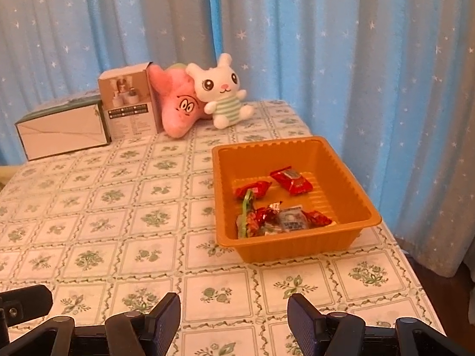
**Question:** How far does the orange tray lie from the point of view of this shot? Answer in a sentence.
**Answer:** The camera sees the orange tray at a depth of 20.0 inches.

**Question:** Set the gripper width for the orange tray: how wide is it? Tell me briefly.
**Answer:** The orange tray is approximately 8.6 inches in width.

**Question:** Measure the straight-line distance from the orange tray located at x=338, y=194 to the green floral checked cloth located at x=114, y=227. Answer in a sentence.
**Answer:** A string stretched from the orange tray located at x=338, y=194 to the green floral checked cloth located at x=114, y=227 would measure 15.2 inches.

